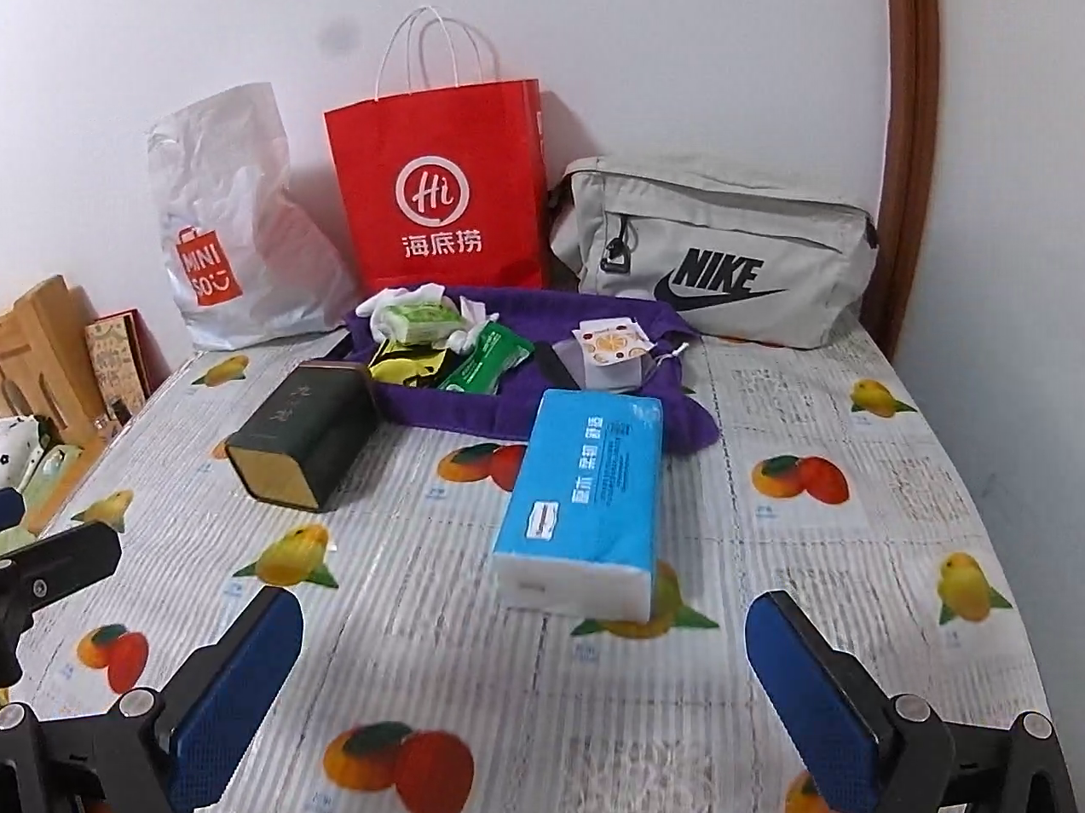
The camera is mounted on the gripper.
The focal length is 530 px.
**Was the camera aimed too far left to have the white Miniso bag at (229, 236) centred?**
no

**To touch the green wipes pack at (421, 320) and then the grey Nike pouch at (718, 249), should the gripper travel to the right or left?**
right

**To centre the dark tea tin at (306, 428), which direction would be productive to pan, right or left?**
left

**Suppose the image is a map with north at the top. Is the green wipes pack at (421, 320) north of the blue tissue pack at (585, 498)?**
yes

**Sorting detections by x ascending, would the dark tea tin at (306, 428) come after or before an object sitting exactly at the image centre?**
before

